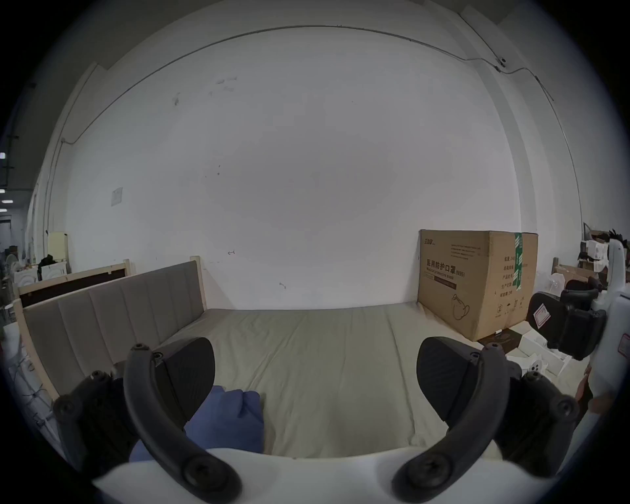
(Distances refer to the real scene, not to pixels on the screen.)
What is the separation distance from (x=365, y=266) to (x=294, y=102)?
123.5 centimetres

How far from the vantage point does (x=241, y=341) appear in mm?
770

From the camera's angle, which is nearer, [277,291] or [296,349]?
[296,349]

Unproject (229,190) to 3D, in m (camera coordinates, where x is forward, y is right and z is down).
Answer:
(1.098, -0.563, -0.407)

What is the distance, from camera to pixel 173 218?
1.109 meters

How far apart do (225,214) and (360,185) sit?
34.88 inches

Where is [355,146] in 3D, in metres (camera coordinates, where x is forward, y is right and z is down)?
(1.070, 0.259, -0.689)

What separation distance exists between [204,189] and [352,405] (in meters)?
1.404

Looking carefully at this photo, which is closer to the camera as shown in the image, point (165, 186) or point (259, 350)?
point (259, 350)

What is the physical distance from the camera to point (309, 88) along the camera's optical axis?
3.325 feet

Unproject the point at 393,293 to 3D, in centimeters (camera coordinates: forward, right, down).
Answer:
(117.5, 53.2, 27.3)

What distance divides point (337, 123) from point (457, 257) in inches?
43.00

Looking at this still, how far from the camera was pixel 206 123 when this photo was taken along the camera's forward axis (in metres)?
1.035

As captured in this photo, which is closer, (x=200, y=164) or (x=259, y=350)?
(x=259, y=350)

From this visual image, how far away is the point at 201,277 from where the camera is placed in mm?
1148

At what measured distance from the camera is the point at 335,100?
40.44 inches

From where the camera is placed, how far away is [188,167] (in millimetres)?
1072

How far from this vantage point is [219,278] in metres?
1.157

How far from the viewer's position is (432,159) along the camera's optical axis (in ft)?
3.501

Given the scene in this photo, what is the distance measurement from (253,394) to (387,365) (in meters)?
0.470

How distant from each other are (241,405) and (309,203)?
1046 millimetres
